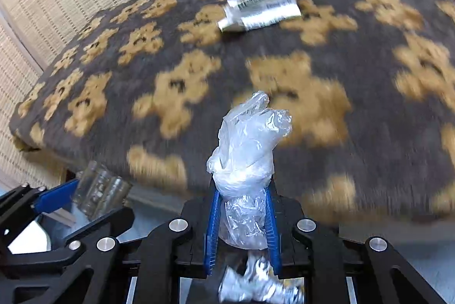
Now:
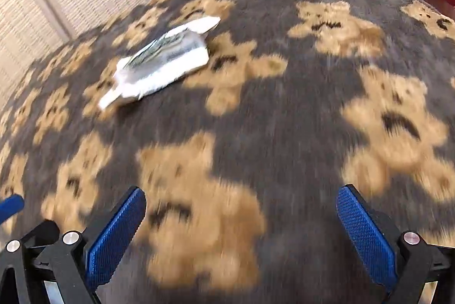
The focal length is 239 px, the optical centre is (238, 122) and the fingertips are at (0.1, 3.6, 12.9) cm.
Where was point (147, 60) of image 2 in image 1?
[252, 5]
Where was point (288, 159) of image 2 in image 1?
[362, 73]
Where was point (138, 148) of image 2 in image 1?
[247, 60]
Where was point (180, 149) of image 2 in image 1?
[284, 61]
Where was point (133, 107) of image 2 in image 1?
[236, 36]
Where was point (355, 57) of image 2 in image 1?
[402, 27]
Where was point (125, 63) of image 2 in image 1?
[236, 4]
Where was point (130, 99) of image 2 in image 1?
[241, 28]
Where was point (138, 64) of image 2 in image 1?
[245, 6]
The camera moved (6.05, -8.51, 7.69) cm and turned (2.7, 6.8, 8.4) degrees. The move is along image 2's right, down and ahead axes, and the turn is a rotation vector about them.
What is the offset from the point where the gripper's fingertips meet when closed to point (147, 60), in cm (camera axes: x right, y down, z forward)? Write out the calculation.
Match in image 1: (252, 5)
Lens distortion: too large to triangulate
Estimated depth ≈ 24.3 cm
Right of the camera ≈ -10.1 cm
Down from the camera ≈ -6.8 cm
Offset = (right, down, depth) − fingertips = (-10.1, -6.8, 24.3) − (0.1, 3.6, 12.9) = (-10.2, -10.4, 11.4) cm
Between the fingers? no
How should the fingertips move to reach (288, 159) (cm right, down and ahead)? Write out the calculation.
Match in image 1: (362, 73)
Lens distortion: too large to triangulate
Estimated depth ≈ 16.5 cm
Right of the camera = (x − centre x) × depth ÷ focal length = (288 − 238) × 16.5 ÷ 239 = 3.5 cm
Down from the camera = (y − centre y) × depth ÷ focal length = (159 − 122) × 16.5 ÷ 239 = 2.6 cm
Offset = (right, down, depth) − fingertips = (3.5, 2.6, 16.5) − (0.1, 3.6, 12.9) = (3.4, -1.0, 3.6) cm
Between the fingers? no
